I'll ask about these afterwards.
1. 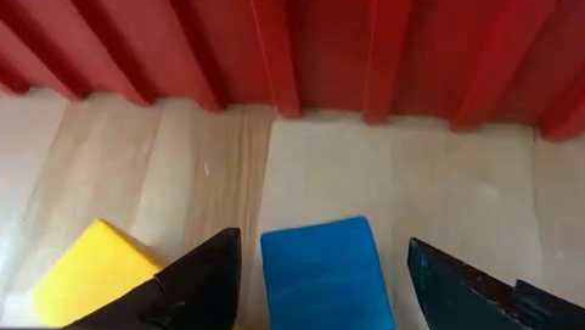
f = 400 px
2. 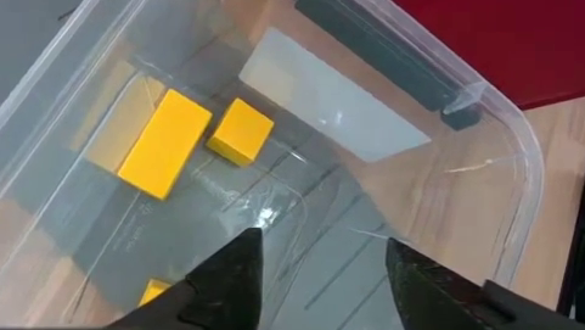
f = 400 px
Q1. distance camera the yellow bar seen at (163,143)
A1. 23.1 centimeters

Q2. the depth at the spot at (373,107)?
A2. 21.4 centimeters

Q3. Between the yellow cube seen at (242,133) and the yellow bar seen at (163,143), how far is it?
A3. 4.9 centimeters

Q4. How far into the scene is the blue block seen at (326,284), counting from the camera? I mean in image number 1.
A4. 10.2 centimeters

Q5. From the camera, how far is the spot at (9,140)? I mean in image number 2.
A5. 10.9 centimeters

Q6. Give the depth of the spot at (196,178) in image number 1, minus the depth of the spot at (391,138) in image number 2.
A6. -8.1 centimeters

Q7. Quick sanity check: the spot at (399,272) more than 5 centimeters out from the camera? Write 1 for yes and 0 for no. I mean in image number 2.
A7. 1

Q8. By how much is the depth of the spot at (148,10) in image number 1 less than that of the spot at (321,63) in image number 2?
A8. 8.7 centimeters

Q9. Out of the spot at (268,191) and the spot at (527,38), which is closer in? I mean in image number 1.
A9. the spot at (527,38)

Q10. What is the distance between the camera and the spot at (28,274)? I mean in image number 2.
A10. 22.8 centimeters

